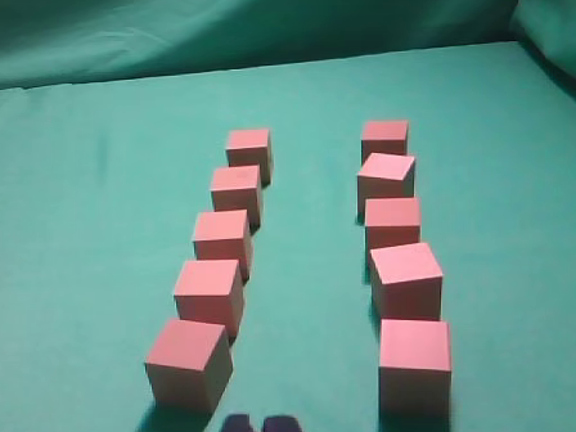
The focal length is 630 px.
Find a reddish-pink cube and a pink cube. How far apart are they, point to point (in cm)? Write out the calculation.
Reddish-pink cube: at (221, 233), depth ≈ 36.6 cm
Pink cube: at (189, 368), depth ≈ 27.7 cm
Difference across the image ≈ 6.5 cm
Depth difference = 36.6 − 27.7 = 8.9 cm
Total distance = √(difference across the image² + depth difference²) = √(6.5² + 8.9²) = 11.0 cm
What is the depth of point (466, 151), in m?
0.450
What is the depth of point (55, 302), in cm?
36.7
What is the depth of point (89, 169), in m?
0.501
